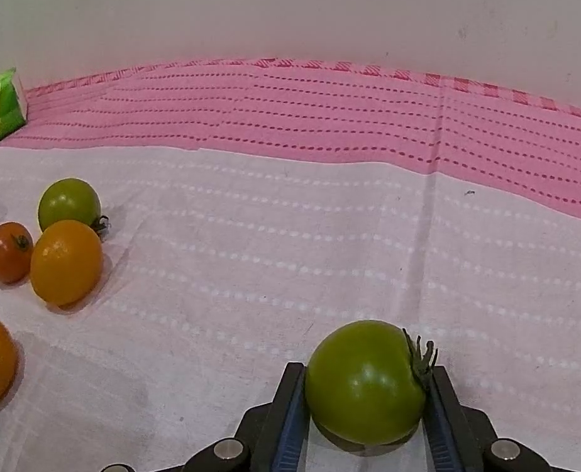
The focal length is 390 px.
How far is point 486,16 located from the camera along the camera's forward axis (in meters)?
0.250

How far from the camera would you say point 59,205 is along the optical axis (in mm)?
170

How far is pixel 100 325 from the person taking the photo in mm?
151

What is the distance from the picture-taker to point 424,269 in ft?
0.505

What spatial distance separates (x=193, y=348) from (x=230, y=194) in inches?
3.53

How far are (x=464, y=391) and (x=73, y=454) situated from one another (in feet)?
0.473

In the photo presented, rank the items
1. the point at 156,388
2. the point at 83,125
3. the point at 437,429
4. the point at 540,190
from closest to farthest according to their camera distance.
the point at 437,429 → the point at 156,388 → the point at 540,190 → the point at 83,125

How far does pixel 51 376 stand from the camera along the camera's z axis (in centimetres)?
13.5

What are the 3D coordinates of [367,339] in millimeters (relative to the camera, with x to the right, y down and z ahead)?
(20, 27, 96)

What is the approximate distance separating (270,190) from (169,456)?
135 mm

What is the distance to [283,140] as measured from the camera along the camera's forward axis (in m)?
0.236

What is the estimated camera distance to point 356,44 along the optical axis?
12.12 inches

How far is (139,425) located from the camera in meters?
0.119

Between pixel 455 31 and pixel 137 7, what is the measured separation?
316mm

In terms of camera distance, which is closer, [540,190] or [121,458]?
[121,458]

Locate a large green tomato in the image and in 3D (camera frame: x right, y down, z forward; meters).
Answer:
(365, 381), at (0.017, 0.035, 0.088)

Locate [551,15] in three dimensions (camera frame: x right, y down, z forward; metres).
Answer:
(0.197, -0.189, 0.224)

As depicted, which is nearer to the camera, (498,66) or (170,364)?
(170,364)
